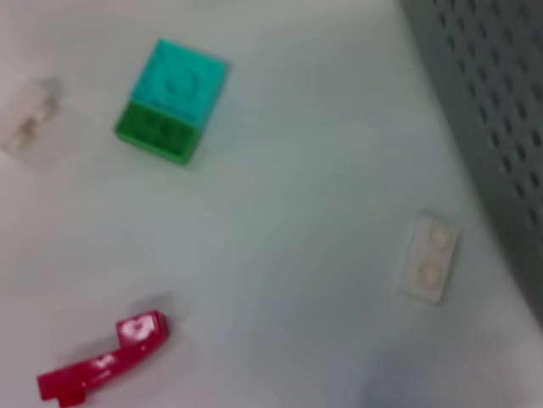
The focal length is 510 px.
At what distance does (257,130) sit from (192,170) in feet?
0.114

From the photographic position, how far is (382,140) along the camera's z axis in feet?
0.761

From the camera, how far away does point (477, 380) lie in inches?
7.97

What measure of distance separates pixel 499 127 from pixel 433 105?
0.057 metres

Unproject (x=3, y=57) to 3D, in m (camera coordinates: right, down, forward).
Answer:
(-0.128, -0.070, 0.243)

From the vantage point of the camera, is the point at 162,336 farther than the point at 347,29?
No

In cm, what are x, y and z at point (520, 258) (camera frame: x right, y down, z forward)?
(9.3, 2.0, 19.9)

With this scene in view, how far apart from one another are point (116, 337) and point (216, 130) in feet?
0.321

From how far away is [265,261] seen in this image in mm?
215

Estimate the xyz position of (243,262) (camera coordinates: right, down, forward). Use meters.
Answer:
(-0.014, 0.023, 0.215)

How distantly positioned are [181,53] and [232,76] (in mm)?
25

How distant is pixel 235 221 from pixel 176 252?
0.091 feet

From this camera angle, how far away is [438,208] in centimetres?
22.3

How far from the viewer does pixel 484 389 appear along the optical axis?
201 mm

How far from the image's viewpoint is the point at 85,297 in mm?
211

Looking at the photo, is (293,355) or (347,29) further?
(347,29)

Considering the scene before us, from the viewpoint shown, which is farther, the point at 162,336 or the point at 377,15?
the point at 377,15

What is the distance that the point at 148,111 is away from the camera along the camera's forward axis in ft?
0.727

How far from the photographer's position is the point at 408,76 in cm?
24.1

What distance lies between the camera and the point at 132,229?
0.719ft

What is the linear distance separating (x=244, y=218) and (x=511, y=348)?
0.119 meters
